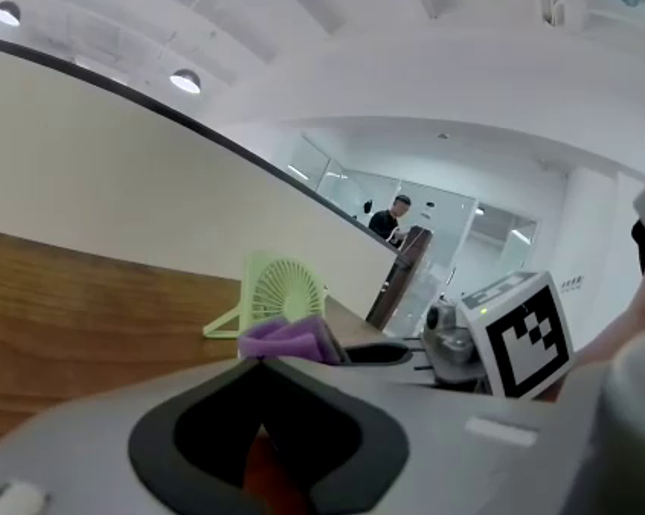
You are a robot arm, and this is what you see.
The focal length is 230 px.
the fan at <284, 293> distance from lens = 25 cm
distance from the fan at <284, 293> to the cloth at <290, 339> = 8 cm
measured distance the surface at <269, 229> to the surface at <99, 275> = 36 cm
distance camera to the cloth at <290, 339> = 17 cm
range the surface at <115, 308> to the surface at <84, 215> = 17 cm
